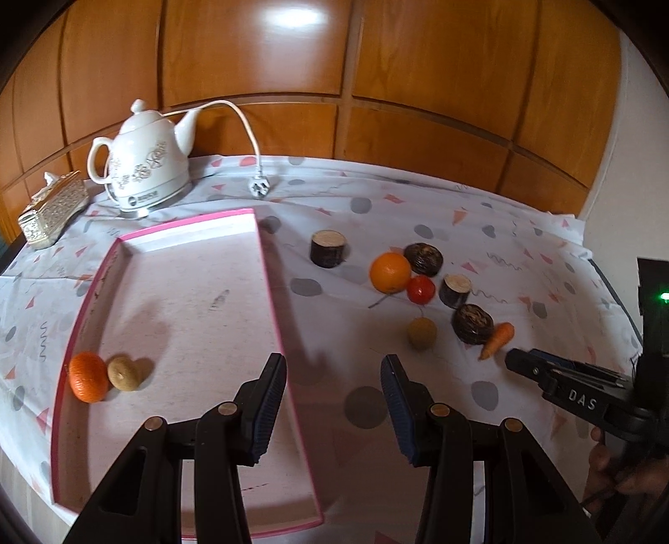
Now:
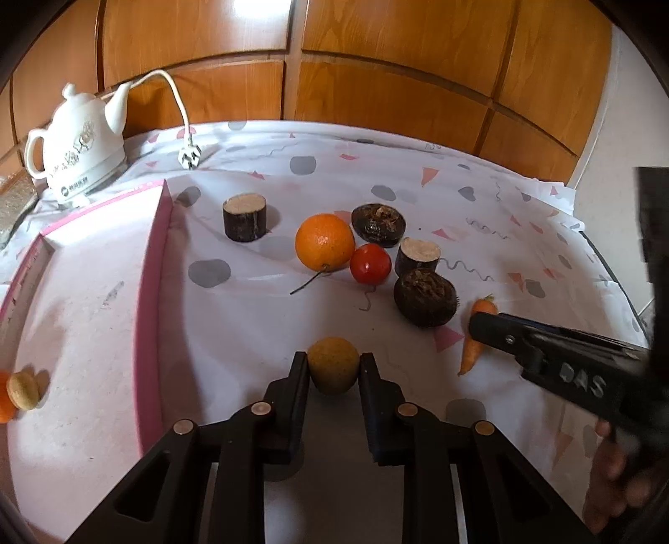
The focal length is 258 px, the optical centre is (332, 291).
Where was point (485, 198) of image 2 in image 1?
[503, 235]
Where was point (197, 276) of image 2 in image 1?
[298, 291]
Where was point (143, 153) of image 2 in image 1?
[206, 175]
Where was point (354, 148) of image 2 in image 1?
[396, 189]
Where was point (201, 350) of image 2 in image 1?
[311, 343]
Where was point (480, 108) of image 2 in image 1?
[502, 151]
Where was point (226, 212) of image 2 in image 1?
[316, 244]
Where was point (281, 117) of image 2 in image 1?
[333, 156]
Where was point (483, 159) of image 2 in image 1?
[503, 196]
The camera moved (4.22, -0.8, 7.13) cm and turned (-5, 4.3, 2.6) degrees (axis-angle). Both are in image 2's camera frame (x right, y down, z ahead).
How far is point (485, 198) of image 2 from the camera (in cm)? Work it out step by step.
Same point in image 1: (503, 235)
Lens distortion: too large to triangulate
Depth by eye ≈ 31.8 cm
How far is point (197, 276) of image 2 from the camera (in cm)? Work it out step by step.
Same point in image 1: (298, 291)
Lens distortion: too large to triangulate
Depth by eye ≈ 15.7 cm
